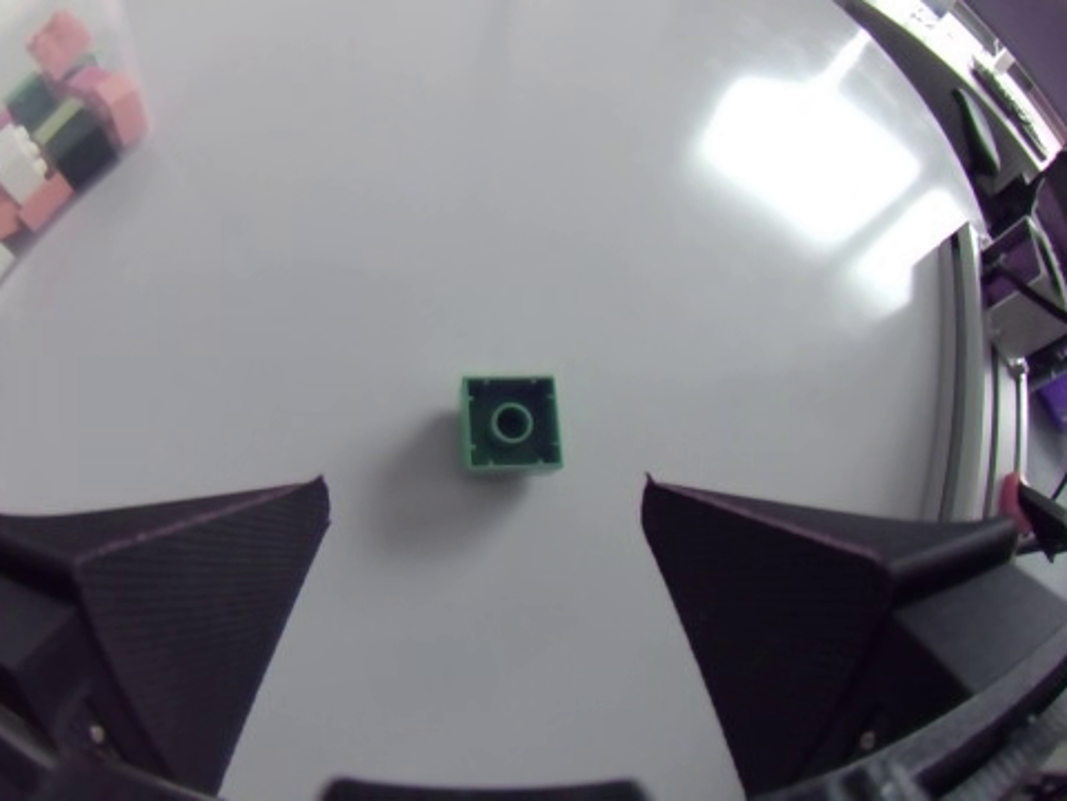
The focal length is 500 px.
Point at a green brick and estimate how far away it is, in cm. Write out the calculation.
Position in the image: (512, 443)
Opposite edges: (461, 423), (559, 423)
Apparent size = 559 - 461 = 98 px
Physical size ~ 3.3 cm
Distance from the camera = focal length * physical size / apparent size = 500 * 3.3 / 98 = 16.8 cm
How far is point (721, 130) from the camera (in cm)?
26.6
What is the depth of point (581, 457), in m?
0.184
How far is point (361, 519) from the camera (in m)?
0.166
